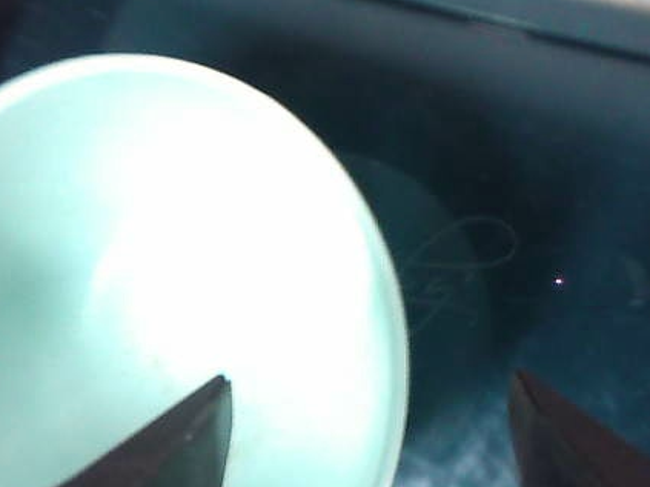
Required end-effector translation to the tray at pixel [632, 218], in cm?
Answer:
Right by 6.0 centimeters; up by 1.6 centimeters; forward by 4.6 centimeters.
